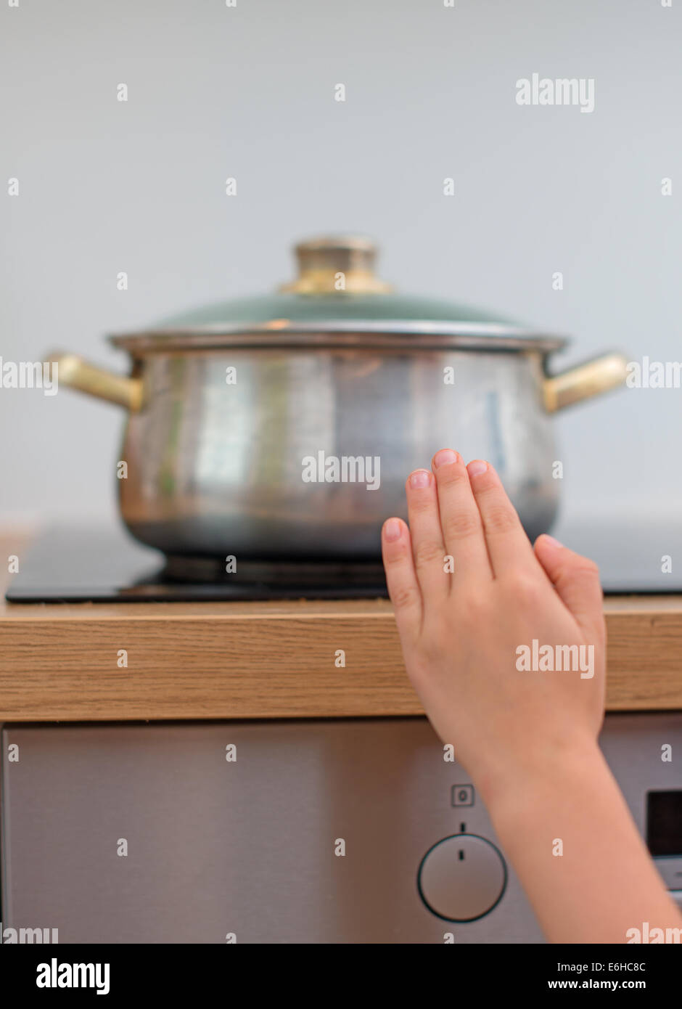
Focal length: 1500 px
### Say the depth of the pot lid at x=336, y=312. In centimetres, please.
about 71.4 cm

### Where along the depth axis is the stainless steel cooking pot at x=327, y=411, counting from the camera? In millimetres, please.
about 707 mm

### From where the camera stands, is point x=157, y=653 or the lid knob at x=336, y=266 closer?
point x=157, y=653

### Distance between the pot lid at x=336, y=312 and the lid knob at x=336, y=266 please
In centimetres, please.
about 8.2 cm

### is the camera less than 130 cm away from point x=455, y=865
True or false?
true

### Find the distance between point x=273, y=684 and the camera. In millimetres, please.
about 640 mm

